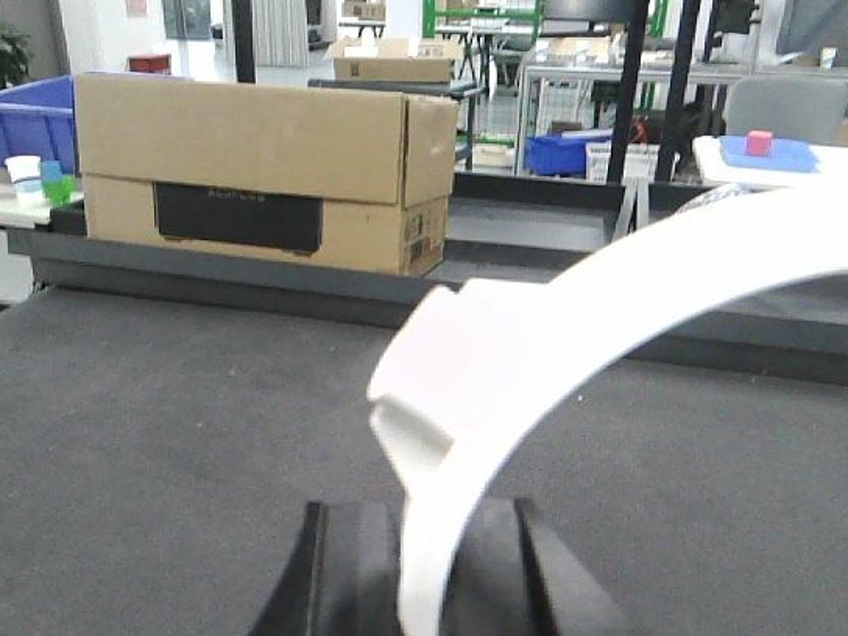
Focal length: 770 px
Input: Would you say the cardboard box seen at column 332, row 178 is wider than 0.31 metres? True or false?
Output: False.
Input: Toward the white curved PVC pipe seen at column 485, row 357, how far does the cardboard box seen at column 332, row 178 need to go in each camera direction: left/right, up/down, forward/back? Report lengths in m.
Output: Right: 0.119 metres; down: 0.224 metres; back: 0.910 metres.
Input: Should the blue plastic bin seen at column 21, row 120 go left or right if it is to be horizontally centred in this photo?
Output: Right.
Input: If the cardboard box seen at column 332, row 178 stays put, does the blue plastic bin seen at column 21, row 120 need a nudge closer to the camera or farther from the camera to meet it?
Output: Closer.
